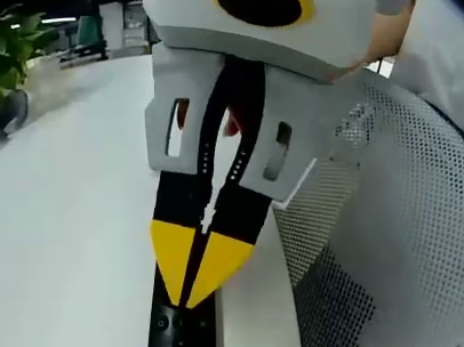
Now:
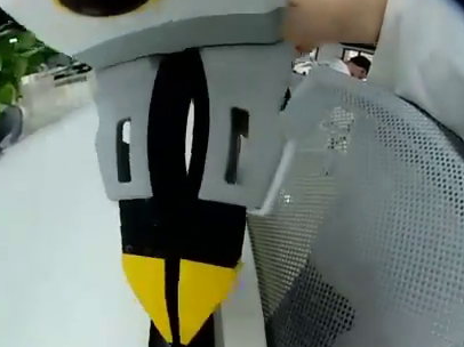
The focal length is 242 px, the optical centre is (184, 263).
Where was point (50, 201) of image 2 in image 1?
[64, 189]
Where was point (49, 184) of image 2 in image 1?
[61, 170]
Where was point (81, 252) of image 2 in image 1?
[103, 244]
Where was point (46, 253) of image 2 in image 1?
[64, 245]
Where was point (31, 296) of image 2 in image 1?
[51, 291]
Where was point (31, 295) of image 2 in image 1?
[50, 290]
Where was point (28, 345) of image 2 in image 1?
[50, 344]
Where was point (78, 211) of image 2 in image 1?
[95, 200]
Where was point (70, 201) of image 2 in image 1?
[86, 189]
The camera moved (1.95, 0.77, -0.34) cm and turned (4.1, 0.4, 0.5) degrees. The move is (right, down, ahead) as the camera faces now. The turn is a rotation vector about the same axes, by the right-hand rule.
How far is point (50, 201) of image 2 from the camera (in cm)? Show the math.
Match in image 1: (64, 189)
Lens distortion: too large to triangulate
Depth by eye ≈ 23.4 cm
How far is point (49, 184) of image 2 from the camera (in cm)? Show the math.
Match in image 1: (61, 170)
Lens distortion: too large to triangulate
Depth by eye ≈ 25.7 cm
